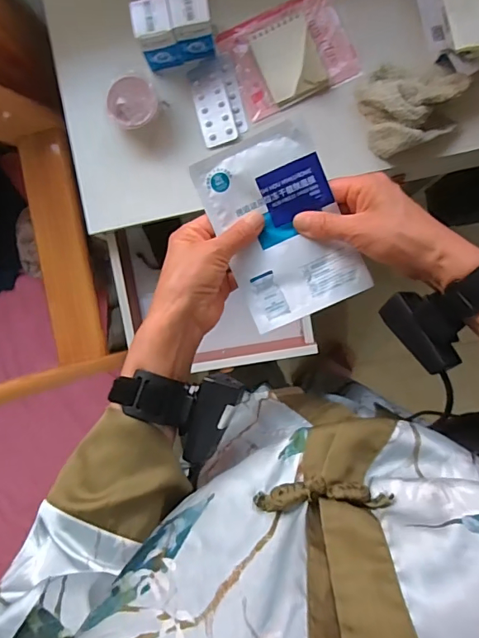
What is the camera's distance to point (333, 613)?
23.7 centimetres

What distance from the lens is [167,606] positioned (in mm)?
226

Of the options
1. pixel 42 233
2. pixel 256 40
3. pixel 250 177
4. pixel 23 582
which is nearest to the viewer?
pixel 23 582

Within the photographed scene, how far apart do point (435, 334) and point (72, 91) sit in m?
0.558

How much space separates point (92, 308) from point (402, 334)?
0.477 meters

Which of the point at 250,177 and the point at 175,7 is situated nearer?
the point at 250,177

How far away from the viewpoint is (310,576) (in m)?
0.251

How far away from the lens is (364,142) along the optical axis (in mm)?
597

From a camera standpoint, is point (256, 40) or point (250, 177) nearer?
point (250, 177)

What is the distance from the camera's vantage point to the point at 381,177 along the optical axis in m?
0.380

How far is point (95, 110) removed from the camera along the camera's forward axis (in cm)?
62.0

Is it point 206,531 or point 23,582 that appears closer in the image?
point 206,531

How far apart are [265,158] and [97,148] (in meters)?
0.328

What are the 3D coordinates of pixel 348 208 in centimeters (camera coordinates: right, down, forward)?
(9.4, -9.7, 40.3)

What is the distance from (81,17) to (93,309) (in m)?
0.398

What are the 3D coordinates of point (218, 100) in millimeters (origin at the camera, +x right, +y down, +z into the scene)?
(-28, -291, 605)

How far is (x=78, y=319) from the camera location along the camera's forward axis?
27.53 inches

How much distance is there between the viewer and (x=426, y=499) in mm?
281

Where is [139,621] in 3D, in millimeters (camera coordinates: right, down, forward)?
(-46, 138, 214)

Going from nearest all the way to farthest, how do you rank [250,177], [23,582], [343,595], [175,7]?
[343,595]
[23,582]
[250,177]
[175,7]

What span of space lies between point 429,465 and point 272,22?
21.99 inches

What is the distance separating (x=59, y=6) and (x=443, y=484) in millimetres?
691

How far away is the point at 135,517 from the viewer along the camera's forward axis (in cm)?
33.3
